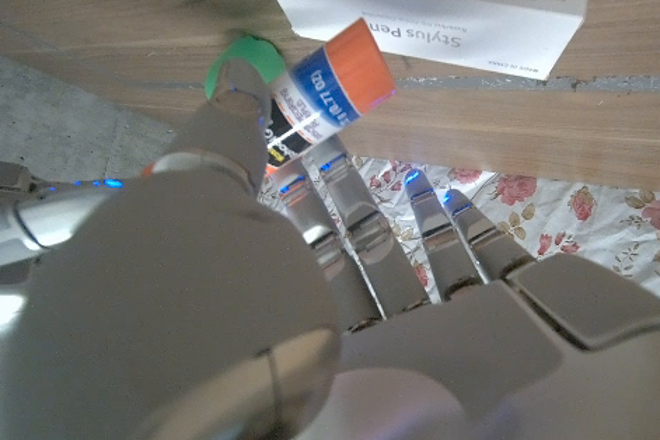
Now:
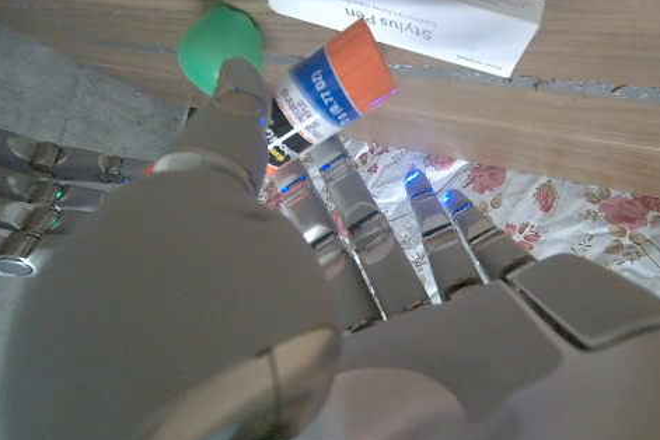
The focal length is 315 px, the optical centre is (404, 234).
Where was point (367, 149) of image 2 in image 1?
[390, 167]
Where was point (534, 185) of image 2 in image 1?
[568, 193]
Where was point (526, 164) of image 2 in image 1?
[558, 171]
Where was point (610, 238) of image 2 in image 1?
[659, 245]
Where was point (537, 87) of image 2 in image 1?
[575, 88]
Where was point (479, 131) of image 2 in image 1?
[509, 140]
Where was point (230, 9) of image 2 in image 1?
[254, 38]
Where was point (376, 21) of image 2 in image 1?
[401, 34]
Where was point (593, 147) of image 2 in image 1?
[637, 148]
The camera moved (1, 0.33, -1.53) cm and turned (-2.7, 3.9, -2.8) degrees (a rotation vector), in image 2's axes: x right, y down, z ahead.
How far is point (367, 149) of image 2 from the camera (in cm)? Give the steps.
Match in image 1: (390, 167)
Lens distortion: small, but non-square pixels can throw off triangulation
Depth ≈ 60.7 cm
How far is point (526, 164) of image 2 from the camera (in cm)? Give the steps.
Match in image 1: (558, 171)
Lens distortion: small
Without the rotation = (558, 171) rotated by (2.7, -3.9, 2.8) degrees = (537, 165)
Shift in x = 537 − 526 = 11 px
Pixels from centre = 537 − 404 = 133 px
Depth = (focal length × move right − pixels from centre × move ahead) / shift = (315 × 1 − 133 × (-1.53)) / 11 = (315 − (-203.49)) / 11 = 518.49 / 11 = 47.1 cm
